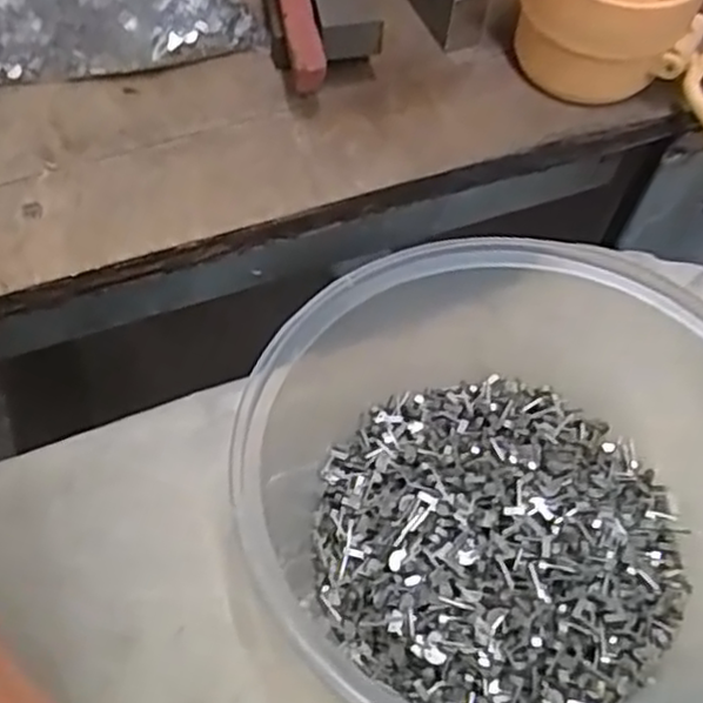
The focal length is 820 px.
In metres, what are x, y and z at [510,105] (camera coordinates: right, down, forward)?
(0.063, -0.098, 0.340)

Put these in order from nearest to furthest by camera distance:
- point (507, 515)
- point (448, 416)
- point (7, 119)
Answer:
point (507, 515) → point (448, 416) → point (7, 119)

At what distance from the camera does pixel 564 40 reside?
0.311 meters

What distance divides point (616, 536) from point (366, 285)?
0.331 feet

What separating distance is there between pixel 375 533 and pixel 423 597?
0.081 ft

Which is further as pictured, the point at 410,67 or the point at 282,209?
the point at 410,67

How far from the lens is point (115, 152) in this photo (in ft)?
1.055

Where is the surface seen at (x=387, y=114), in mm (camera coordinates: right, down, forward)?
(14, -94, 335)

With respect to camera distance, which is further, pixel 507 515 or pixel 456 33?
pixel 456 33

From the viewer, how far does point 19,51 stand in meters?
0.333

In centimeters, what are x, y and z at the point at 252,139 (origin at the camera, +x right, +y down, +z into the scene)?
(-3.9, -8.3, 32.6)

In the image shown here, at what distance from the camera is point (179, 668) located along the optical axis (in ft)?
0.778

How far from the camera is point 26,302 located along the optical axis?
0.287 m

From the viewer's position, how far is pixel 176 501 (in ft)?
0.875

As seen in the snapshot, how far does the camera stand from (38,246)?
292 mm

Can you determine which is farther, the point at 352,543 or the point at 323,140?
the point at 323,140

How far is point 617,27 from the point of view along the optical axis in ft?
0.997

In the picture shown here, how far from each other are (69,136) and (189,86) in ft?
0.175

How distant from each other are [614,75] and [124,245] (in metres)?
0.192

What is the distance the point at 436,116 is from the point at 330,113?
43 millimetres

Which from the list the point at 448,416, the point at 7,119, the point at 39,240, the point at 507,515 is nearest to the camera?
the point at 507,515

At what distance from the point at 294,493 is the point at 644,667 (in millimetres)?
109

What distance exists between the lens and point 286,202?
0.306 metres
